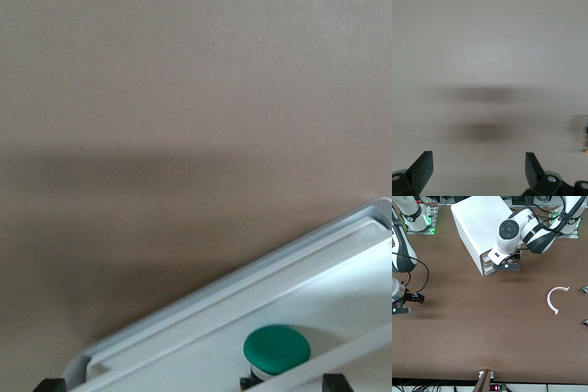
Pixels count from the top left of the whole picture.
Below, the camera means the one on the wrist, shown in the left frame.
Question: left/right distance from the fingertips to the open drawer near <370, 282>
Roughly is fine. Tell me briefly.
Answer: Something like 0.09 metres to the right.

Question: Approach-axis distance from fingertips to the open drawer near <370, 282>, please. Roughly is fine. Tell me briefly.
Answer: 0.09 metres.

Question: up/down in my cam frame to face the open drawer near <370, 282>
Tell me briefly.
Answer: Direction: up.

